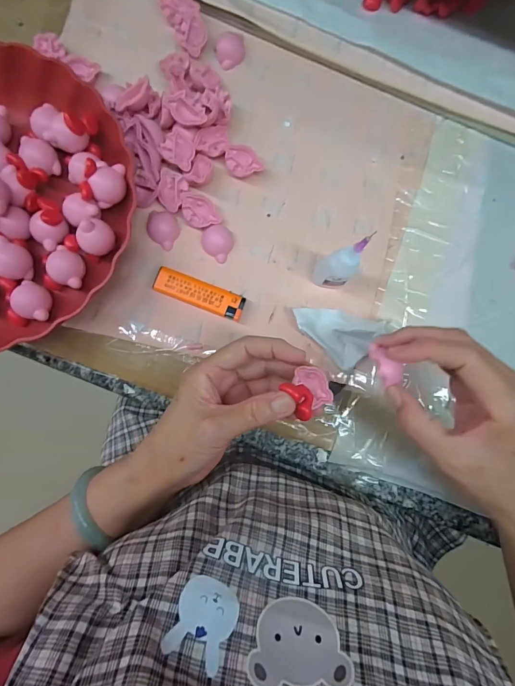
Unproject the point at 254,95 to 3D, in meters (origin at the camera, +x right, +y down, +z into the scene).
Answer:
(-0.003, -0.238, 0.331)

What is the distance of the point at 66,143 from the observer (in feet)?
0.935

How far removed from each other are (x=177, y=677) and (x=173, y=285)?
25.1 centimetres

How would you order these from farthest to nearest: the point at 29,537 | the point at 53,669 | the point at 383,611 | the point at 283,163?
the point at 283,163, the point at 29,537, the point at 383,611, the point at 53,669

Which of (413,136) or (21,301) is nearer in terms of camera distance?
(21,301)

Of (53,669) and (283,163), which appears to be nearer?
(53,669)

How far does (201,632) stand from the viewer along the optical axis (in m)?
0.183

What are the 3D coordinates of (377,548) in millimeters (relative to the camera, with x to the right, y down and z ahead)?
(81, 139, 240)

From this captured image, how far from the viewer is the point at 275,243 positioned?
0.324m

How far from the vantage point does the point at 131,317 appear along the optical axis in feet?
1.027

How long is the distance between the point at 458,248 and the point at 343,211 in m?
0.113

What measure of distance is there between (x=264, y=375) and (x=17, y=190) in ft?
0.851

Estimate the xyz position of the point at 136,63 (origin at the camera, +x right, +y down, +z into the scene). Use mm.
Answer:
(-119, -274, 335)

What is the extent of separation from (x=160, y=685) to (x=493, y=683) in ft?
0.559

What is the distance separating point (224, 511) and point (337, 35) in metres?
0.427

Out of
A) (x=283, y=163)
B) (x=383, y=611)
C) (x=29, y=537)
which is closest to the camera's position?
(x=383, y=611)

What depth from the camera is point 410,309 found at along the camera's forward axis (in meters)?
0.324

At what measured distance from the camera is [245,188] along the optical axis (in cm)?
32.6

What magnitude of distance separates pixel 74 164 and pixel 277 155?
0.592ft

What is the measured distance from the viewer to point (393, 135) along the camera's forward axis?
13.24 inches

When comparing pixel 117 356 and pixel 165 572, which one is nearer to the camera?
pixel 165 572

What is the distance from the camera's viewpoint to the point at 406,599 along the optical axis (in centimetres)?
21.0

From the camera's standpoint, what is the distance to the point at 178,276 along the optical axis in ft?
1.002
